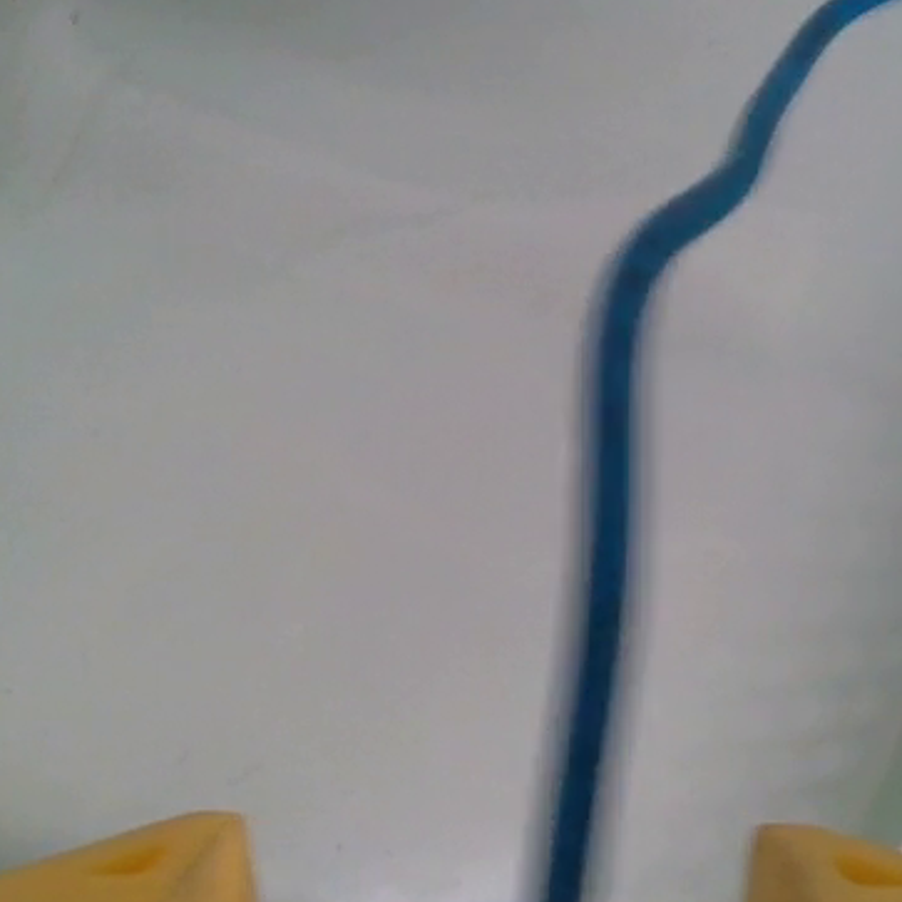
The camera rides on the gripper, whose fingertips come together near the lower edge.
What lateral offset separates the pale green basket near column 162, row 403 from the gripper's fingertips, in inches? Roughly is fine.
2 in left

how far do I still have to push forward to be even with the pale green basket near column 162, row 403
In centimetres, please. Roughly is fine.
About 9 cm

